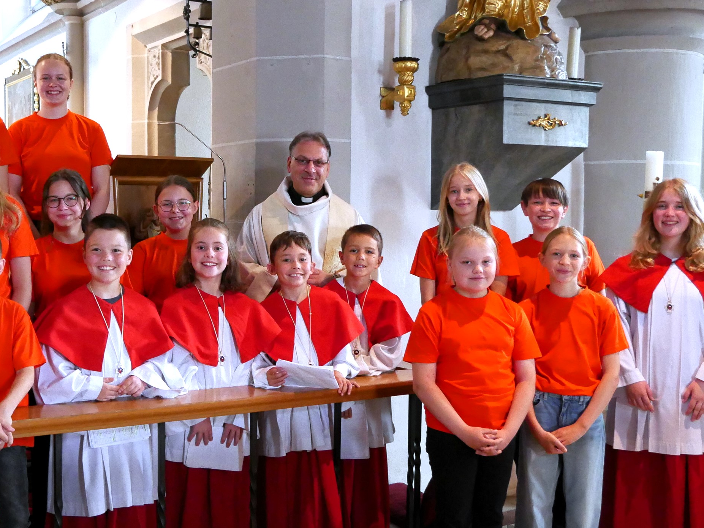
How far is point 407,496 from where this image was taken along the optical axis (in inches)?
148

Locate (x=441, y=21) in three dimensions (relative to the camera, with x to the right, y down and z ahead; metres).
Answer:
(0.48, -1.31, 5.07)

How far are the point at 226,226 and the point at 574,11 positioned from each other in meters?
2.62

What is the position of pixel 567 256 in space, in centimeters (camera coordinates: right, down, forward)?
(73, -3, 319)

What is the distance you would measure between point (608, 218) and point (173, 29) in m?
3.44

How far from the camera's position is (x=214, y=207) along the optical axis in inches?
199

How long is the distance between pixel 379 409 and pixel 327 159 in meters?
1.08

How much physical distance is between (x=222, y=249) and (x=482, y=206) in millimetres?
1025

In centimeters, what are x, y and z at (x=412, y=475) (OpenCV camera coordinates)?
(23, 82, 359)

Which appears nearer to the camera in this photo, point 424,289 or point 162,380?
point 162,380

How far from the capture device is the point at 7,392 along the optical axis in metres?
2.78

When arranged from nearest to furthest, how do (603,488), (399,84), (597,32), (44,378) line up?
(44,378) < (603,488) < (399,84) < (597,32)

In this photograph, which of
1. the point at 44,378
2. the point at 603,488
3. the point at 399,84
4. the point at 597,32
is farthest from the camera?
the point at 597,32

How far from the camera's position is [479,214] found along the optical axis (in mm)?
3595

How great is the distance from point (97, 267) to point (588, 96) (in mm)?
3032

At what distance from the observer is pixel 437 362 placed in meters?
3.02

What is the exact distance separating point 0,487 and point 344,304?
4.63 ft

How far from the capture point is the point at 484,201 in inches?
141

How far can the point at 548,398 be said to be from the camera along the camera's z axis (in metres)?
3.20

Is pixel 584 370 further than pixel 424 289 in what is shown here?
No

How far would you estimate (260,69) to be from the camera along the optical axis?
15.3 feet

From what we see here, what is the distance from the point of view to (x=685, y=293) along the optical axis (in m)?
3.49

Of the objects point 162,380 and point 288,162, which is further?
point 288,162
